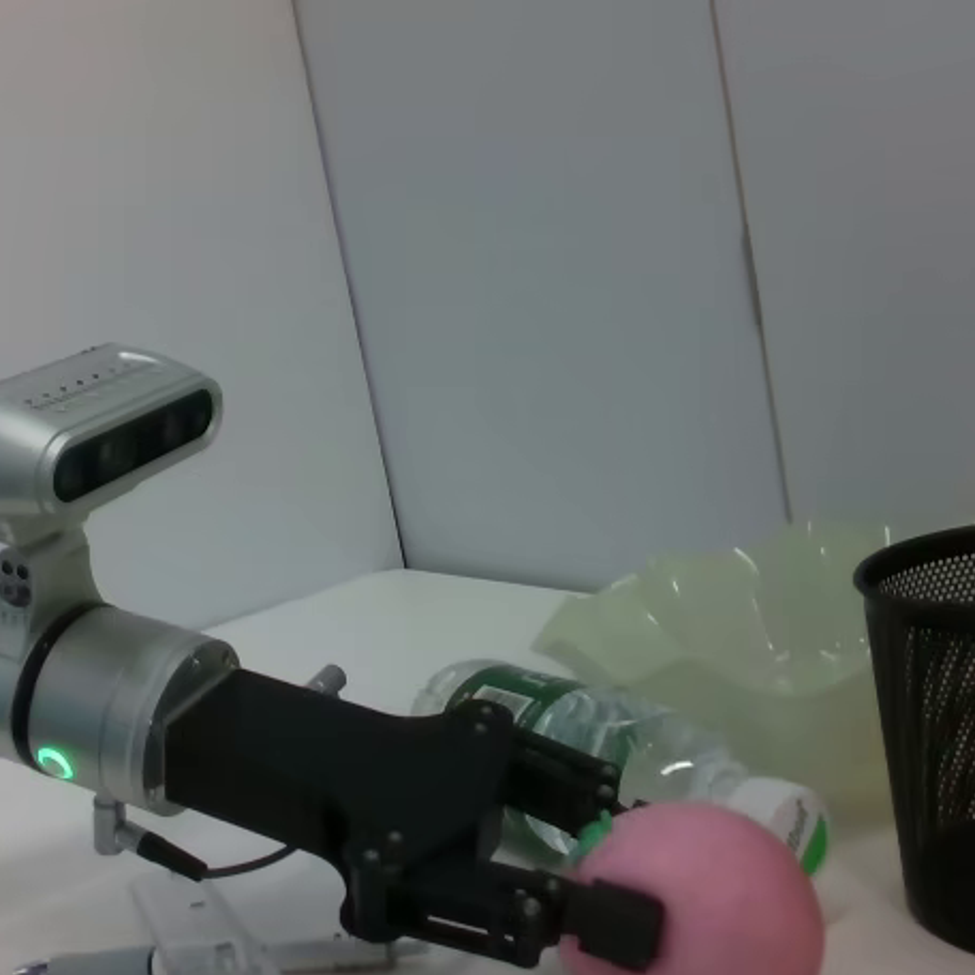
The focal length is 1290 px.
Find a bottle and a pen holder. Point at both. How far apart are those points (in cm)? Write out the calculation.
Bottle: at (668, 757), depth ≈ 41.5 cm
Pen holder: at (958, 779), depth ≈ 35.2 cm
Difference across the image ≈ 6.3 cm
Depth difference = 41.5 - 35.2 = 6.3 cm
Distance = √(difference across the image² + depth difference²) = √(6.3² + 6.3²) = 8.9 cm
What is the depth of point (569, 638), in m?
0.561
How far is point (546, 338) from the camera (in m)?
0.792
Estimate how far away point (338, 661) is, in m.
0.786
